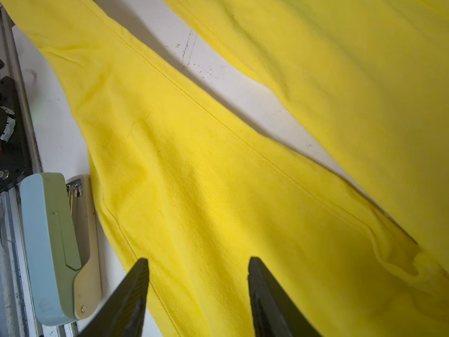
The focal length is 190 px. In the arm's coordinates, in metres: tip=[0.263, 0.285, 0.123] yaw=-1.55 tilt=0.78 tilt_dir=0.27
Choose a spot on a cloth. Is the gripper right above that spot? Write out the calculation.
Cloth: pixel (207, 197)
Spot straight below the gripper: (218, 244)
Error right in the image ≈ -0.010 m
Error up in the image ≈ 0.041 m
Image right, in the arm's axes = (cos(yaw), sin(yaw)) = (cos(-1.55), sin(-1.55)) = (0.021, -1.000)
Image up, in the arm's axes = (-sin(yaw), cos(yaw)) = (1.000, 0.021)
Move = error right × image right + error up × image up = -0.010 × (0.021, -1.000) + 0.041 × (1.000, 0.021) = (0.041, 0.011) m
Target = tip + move = (0.263, 0.285) + (0.041, 0.011) = (0.304, 0.296) m
Distance to move = √(0.041² + 0.011²) = 0.042 m
Lined up (within 0.02 m)? 0.042 ≥ 0.02, so no
